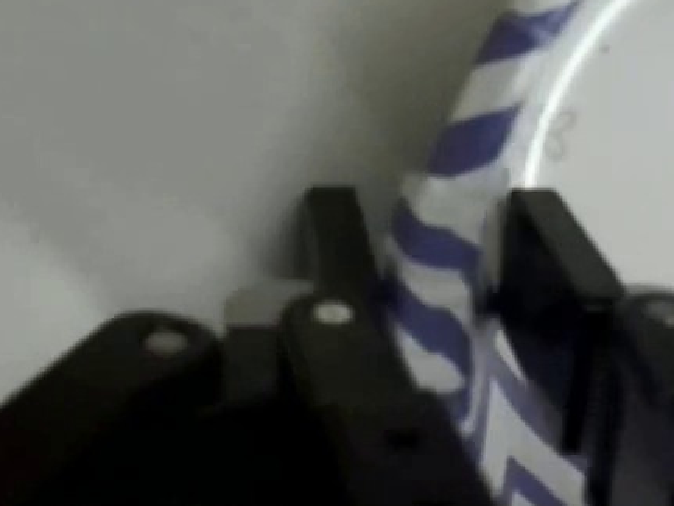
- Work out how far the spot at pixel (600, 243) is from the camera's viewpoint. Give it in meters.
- About 0.177 meters from the camera.
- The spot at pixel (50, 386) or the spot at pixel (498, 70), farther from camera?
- The spot at pixel (498, 70), by depth.
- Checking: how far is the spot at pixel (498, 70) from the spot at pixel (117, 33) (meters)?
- roughly 0.055 meters
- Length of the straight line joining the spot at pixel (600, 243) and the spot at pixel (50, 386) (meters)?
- Roughly 0.095 meters in a straight line.
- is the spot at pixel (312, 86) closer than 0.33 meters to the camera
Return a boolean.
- true
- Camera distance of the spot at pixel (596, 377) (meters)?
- That's 0.136 meters.
